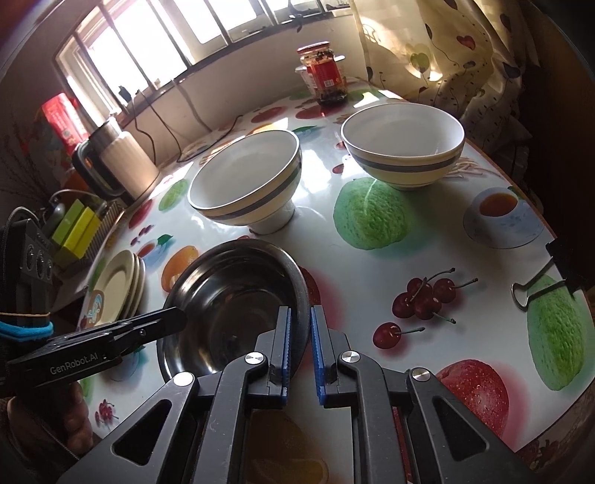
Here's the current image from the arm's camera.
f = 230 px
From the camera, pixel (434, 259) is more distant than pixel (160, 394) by 3.8 inches.
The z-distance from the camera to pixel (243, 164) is 8.6 inches.
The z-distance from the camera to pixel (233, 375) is 2.7 inches.
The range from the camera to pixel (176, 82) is 18.9 inches.
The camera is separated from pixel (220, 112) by 23.0 inches.
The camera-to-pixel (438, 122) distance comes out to 6.4 inches.
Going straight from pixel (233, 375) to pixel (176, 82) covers 30.6 inches.
